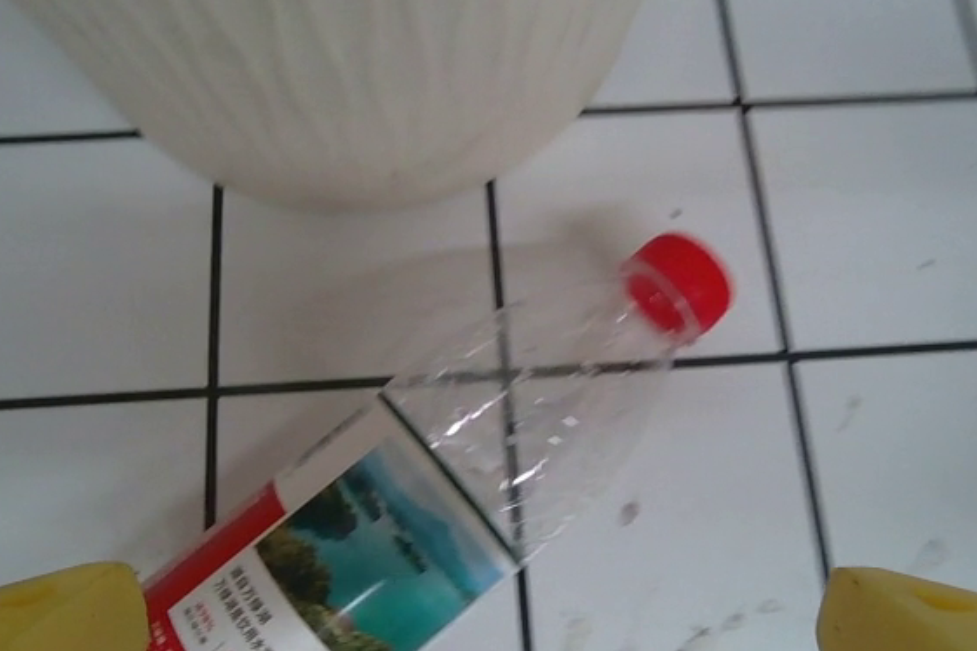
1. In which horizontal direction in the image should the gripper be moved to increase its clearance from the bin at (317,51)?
right
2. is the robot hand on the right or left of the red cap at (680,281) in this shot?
left
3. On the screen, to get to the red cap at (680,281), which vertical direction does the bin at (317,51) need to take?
down
